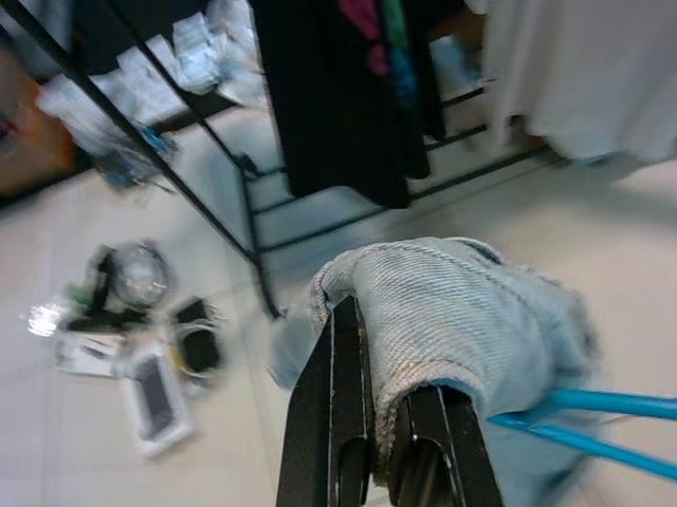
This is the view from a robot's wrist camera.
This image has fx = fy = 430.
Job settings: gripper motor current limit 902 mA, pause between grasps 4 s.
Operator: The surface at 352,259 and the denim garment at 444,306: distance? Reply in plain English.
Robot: About 1.2 in.
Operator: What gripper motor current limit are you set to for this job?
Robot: 902 mA
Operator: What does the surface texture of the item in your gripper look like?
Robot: It has a woven, ribbed texture with visible stitched seams.
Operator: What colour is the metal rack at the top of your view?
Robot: The metal rack is black.
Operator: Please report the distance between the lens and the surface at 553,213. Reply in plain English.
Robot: Close to 37.8 in.
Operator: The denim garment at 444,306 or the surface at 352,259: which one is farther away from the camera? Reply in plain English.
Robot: The surface at 352,259 is the more distant one.
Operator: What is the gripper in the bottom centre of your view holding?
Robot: A piece of fabric
